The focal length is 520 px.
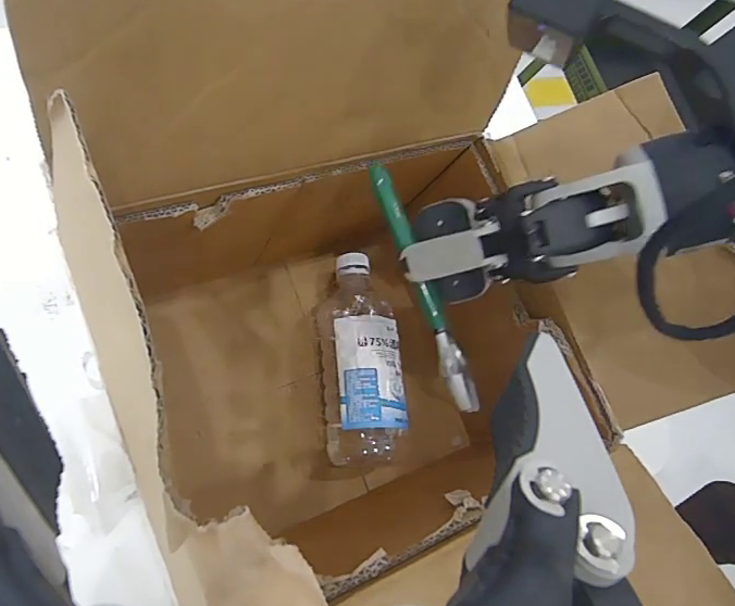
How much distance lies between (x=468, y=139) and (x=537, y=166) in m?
0.055

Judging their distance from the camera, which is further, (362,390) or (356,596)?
(362,390)

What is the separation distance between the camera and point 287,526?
0.415 meters

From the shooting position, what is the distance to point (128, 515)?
0.367 metres

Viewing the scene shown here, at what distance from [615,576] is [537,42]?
0.244 m

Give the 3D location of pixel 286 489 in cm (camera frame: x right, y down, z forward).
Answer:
(-6.6, 15.5, 42.4)

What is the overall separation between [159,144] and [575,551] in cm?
25.2

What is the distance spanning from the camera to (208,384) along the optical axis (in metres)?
0.420

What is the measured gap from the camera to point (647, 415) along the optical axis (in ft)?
1.267

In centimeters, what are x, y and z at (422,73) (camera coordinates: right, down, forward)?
(3.3, -14.0, 32.8)

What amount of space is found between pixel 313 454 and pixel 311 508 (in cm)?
4.4

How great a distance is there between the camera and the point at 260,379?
443mm

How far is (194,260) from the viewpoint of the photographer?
15.14 inches

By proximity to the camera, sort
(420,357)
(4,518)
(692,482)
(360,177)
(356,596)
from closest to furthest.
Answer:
(4,518) → (356,596) → (360,177) → (420,357) → (692,482)

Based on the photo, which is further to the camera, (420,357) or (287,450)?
(420,357)

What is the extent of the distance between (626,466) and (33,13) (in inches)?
16.13

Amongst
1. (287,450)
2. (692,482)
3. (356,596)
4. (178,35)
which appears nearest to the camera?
(178,35)

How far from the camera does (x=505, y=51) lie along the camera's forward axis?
1.167 ft

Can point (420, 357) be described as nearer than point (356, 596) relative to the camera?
No

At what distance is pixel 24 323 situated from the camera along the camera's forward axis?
370 mm

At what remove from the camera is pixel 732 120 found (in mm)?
250

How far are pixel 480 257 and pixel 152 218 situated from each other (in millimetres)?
186

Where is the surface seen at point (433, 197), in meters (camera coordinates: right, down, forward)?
(0.054, -0.088, 0.454)
